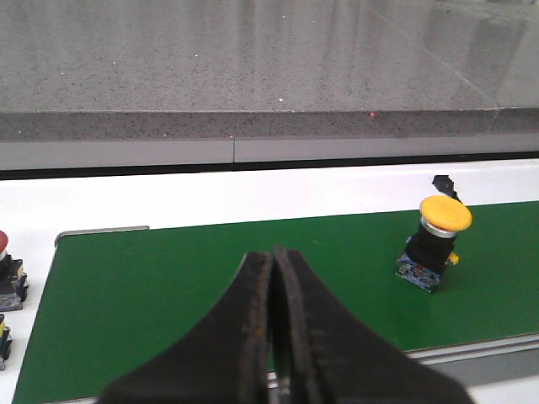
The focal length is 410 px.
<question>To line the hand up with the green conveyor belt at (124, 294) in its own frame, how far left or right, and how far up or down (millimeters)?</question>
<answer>Left: 112 mm and down: 124 mm</answer>
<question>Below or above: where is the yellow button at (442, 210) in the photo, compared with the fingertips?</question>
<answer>Above</answer>
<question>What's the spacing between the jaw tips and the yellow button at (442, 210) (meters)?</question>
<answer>0.255 m</answer>
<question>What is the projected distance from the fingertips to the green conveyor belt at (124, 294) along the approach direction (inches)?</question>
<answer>7.2 in</answer>
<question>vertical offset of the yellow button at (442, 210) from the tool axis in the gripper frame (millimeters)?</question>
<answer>Down: 63 mm</answer>
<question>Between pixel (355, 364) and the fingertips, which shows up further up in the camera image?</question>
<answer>The fingertips</answer>
